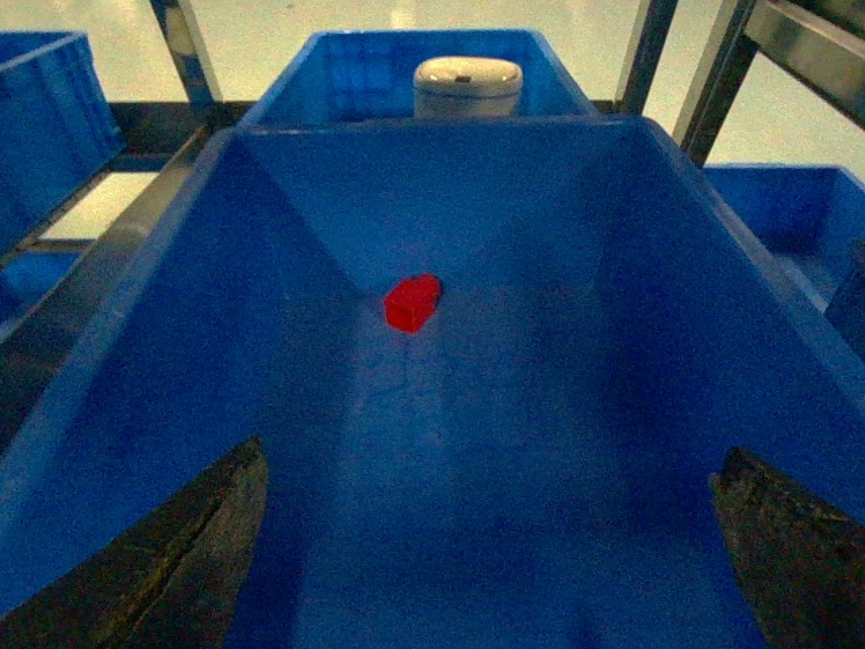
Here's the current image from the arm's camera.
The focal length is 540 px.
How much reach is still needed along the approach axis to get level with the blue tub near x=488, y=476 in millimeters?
212 millimetres
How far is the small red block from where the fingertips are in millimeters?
398 millimetres
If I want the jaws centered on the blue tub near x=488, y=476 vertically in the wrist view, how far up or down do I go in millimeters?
218 millimetres down
